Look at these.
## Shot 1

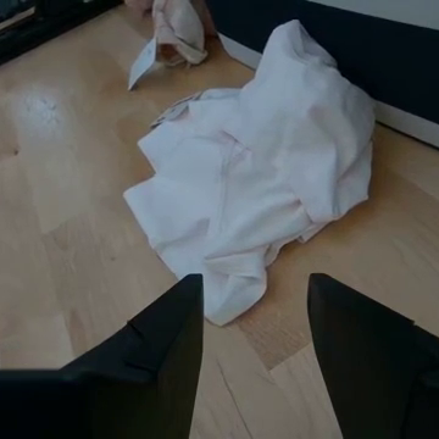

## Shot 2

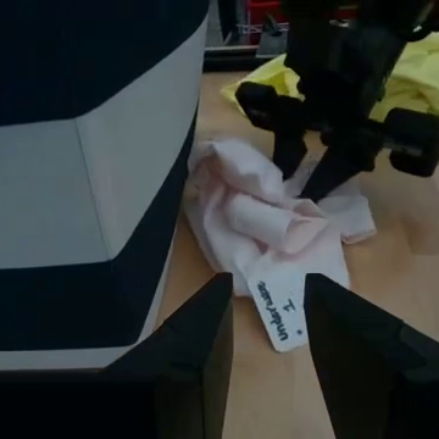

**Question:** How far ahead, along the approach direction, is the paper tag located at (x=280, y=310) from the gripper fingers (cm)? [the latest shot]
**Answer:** 12 centimeters

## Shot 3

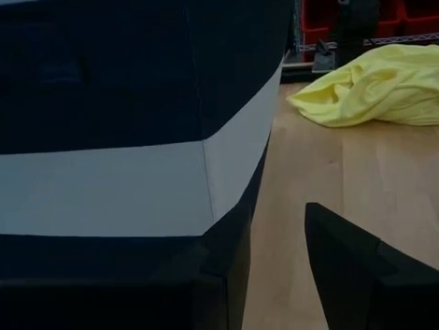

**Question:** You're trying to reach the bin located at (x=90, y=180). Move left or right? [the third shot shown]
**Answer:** left

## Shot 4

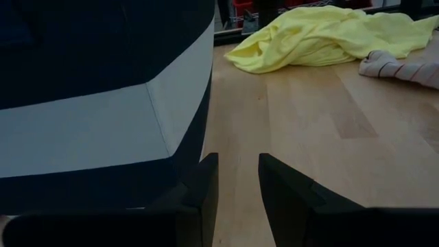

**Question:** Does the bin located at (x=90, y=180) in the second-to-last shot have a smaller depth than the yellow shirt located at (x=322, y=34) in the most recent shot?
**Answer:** yes

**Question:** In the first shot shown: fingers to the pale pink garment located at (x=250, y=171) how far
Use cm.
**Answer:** 12 centimeters

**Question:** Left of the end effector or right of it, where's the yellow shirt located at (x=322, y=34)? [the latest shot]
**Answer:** right

